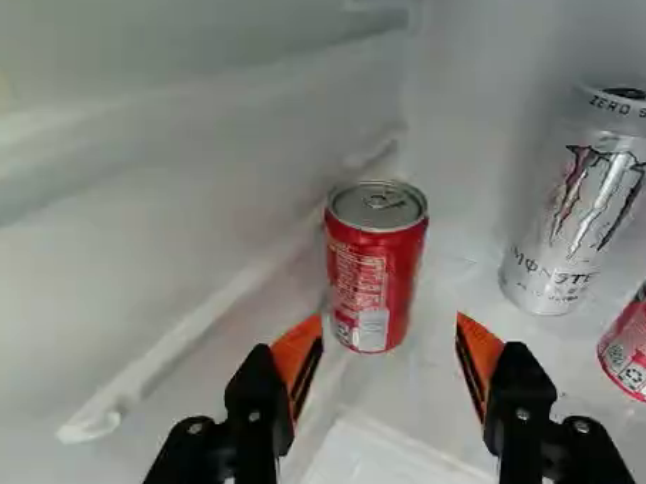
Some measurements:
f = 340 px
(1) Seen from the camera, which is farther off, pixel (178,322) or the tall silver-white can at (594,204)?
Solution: the tall silver-white can at (594,204)
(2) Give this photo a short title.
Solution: Gripper reaching toward drink cans
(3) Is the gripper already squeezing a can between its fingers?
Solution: No, its fingers are open and not gripping anything.
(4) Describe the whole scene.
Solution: A black gripper with orange-tipped fingers reaches into a white, enclosed space. A small red can stands ahead of it, between the two fingers. To the right are a tall silver-white Monster can and part of another red can at the edge of the view.
